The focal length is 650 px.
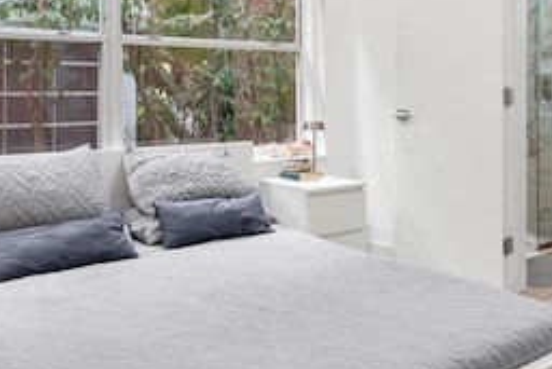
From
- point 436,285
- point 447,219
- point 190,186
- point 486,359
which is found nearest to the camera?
point 486,359

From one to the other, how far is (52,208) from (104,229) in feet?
0.90

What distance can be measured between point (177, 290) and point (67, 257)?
53 cm

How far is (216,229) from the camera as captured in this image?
288cm

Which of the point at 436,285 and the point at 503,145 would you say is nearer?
the point at 436,285

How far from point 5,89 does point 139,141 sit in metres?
0.73

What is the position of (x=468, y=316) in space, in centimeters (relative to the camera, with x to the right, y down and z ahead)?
(58, 38, 196)

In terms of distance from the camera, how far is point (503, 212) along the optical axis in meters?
3.41

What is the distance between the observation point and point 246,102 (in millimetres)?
4068

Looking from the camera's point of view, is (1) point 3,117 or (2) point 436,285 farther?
(1) point 3,117

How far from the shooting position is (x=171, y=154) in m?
3.24

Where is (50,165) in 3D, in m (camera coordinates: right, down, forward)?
(-0.97, -0.10, 2.86)

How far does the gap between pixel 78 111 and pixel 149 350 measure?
198cm

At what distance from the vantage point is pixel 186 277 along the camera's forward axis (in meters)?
2.38

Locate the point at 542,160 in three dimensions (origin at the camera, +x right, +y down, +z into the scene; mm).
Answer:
(2016, -190, 4796)

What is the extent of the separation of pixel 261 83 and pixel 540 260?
2.16m

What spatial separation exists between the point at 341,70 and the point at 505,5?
1.29 m

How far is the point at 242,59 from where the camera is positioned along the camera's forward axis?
4.01 m

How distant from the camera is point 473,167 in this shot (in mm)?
3536

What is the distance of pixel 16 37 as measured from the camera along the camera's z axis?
321 centimetres

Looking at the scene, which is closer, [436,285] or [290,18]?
[436,285]

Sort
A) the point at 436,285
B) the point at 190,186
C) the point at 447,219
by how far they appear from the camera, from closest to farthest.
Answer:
the point at 436,285
the point at 190,186
the point at 447,219

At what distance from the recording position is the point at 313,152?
4064mm
